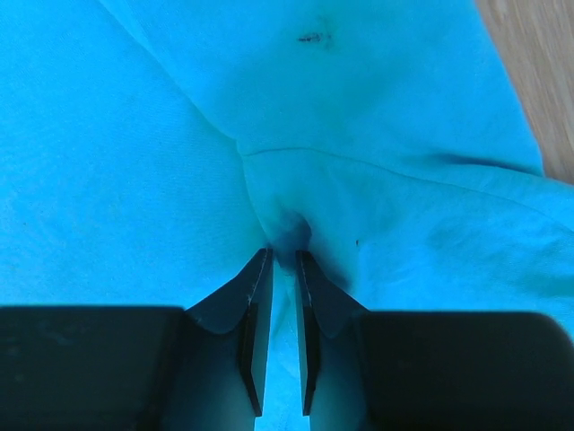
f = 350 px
The spot at pixel (286, 19) has a depth from the camera of 11cm.
The segment joining the spot at pixel (282, 267) and the spot at pixel (286, 19) has a length of 9cm.
Between the spot at pixel (52, 285) and the spot at pixel (39, 387), the one more in the foreground is the spot at pixel (39, 387).
